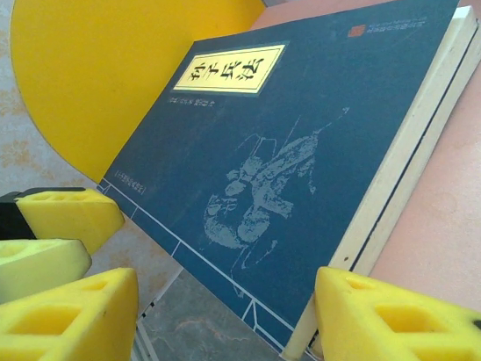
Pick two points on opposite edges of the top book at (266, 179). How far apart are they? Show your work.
Real span: about 13.1 cm
Edges: (198, 279), (388, 2)
Span in the image = sqrt((388 - 198)^2 + (279 - 2)^2) = 336 px
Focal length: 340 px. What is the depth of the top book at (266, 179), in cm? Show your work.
Depth = focal length * real span / span in the image = 340 * 13.1 / 336 = 13.3 cm
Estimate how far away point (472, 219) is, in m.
0.098
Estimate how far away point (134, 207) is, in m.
0.186
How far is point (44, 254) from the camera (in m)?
0.142
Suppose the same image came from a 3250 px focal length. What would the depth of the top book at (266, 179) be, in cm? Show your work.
Depth = focal length * real span / span in the image = 3250 * 13.1 / 336 = 126.7 cm
